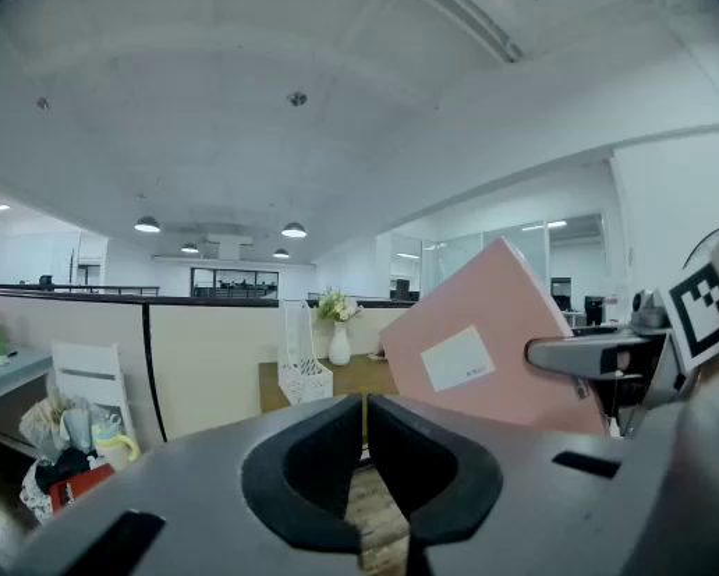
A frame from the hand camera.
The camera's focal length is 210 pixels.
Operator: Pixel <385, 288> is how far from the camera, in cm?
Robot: Approx. 405 centimeters.
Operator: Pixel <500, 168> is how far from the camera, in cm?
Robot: Approx. 167 centimeters.
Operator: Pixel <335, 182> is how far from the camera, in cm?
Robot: Approx. 427 centimeters.
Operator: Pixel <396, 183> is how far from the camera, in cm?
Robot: Approx. 307 centimeters.
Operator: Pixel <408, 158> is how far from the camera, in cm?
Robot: Approx. 282 centimeters.
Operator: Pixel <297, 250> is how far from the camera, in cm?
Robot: Approx. 589 centimeters.
